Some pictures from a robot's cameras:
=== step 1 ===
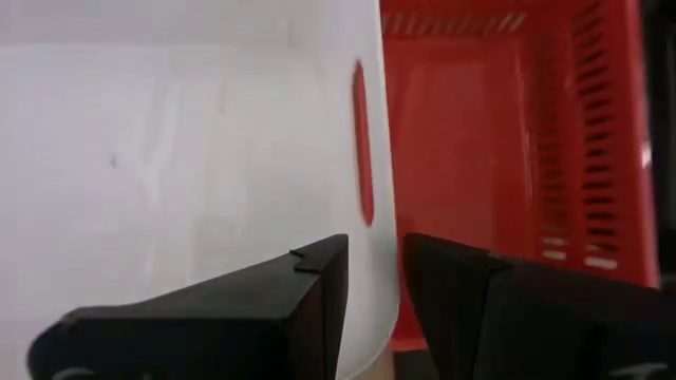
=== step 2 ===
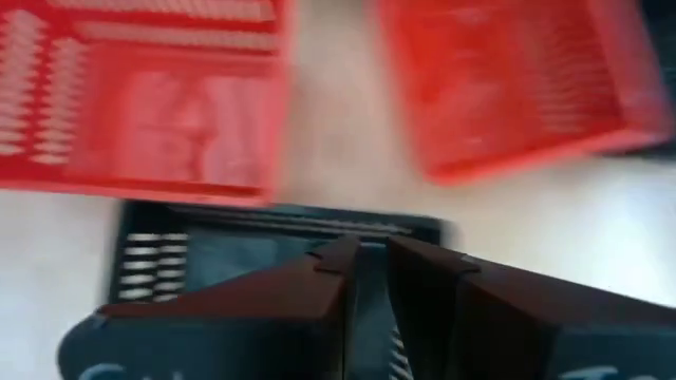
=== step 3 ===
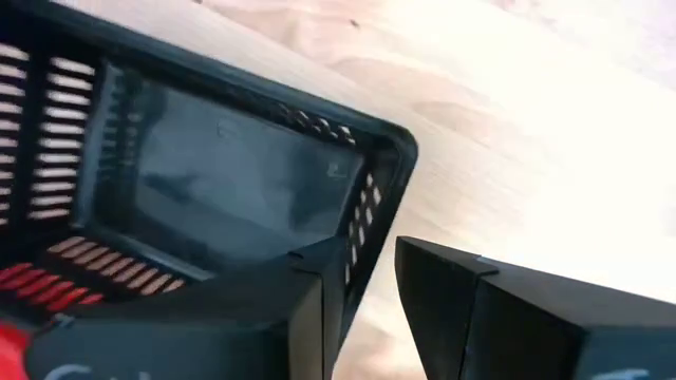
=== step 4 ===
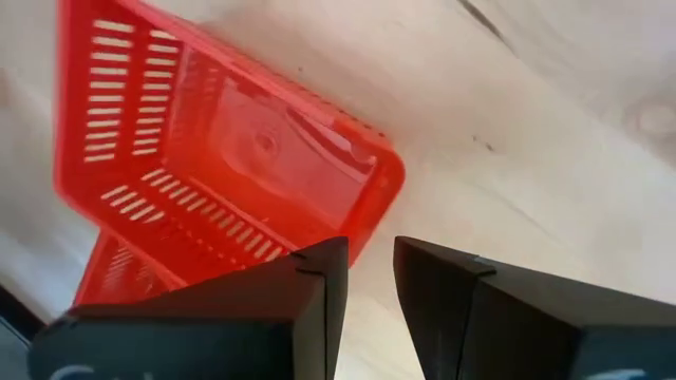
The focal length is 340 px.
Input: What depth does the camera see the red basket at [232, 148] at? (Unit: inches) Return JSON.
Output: {"value_in": 8.4}
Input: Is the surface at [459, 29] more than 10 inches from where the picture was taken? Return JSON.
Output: {"value": false}
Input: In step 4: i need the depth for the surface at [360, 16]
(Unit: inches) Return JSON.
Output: {"value_in": 6.3}
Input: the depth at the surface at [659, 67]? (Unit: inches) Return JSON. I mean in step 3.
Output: {"value_in": 5.0}
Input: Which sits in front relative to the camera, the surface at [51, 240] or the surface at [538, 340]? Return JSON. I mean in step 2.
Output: {"value": "surface at [538, 340]"}
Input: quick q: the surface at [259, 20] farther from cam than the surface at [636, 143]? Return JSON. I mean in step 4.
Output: {"value": true}
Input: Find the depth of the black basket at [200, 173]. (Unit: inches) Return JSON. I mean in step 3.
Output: {"value_in": 6.5}
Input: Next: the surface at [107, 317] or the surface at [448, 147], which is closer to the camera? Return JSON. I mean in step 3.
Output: {"value": "surface at [107, 317]"}
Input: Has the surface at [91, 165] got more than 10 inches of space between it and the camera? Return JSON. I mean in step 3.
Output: {"value": false}
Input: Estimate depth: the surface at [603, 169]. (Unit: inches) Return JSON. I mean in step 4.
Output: {"value_in": 5.5}
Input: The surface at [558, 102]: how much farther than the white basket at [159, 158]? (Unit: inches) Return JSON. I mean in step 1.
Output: {"value_in": 0.9}
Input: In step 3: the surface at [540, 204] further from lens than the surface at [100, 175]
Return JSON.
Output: {"value": false}
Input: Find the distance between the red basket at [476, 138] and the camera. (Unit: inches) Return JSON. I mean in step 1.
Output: {"value_in": 7.6}
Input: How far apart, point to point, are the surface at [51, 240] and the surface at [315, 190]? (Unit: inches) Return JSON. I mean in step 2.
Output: {"value_in": 6.5}
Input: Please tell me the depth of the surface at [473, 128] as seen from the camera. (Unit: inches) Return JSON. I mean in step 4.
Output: {"value_in": 6.1}
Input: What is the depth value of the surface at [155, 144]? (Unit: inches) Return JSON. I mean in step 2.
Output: {"value_in": 8.5}
